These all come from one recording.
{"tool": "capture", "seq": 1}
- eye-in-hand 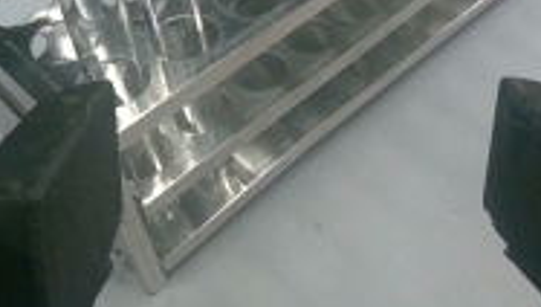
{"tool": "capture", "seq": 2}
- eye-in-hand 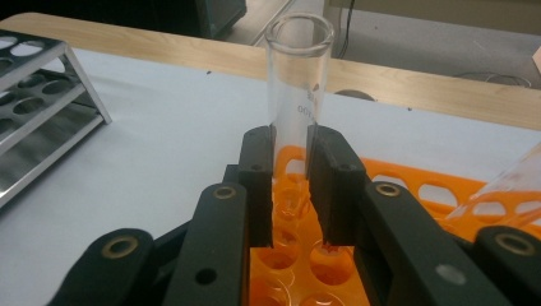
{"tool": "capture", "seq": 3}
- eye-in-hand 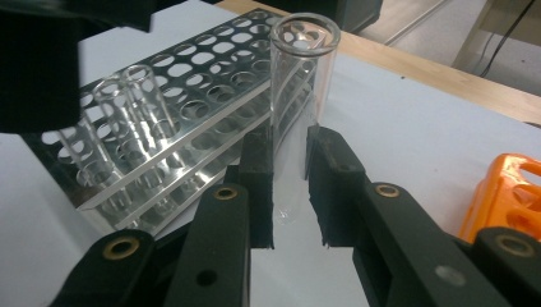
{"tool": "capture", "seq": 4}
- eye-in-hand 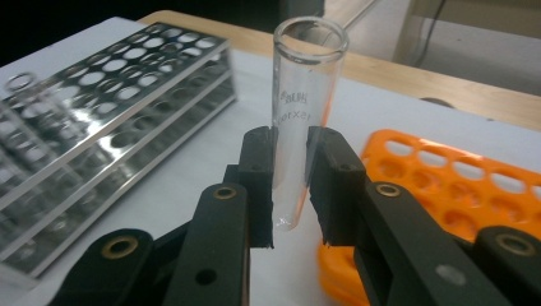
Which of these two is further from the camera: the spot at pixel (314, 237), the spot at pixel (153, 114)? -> the spot at pixel (153, 114)
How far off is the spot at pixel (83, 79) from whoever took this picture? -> roughly 230 millimetres
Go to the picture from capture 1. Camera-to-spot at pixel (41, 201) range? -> roughly 71 millimetres
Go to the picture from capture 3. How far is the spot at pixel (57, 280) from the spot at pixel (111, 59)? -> roughly 291 millimetres
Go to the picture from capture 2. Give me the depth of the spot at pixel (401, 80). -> roughly 317 millimetres
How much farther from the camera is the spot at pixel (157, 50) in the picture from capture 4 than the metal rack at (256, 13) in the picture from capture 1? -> 87 millimetres
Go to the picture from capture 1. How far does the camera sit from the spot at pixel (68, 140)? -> roughly 83 millimetres
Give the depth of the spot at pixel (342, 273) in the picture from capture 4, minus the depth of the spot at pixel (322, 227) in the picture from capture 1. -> -70 millimetres
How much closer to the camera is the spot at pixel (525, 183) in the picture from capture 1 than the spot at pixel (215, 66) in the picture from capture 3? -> 132 millimetres
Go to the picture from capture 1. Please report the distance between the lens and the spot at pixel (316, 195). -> roughly 222 millimetres
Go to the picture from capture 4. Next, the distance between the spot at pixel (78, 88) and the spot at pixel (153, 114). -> roughly 59 millimetres
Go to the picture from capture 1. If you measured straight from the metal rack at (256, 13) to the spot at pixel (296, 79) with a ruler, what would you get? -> roughly 33 millimetres
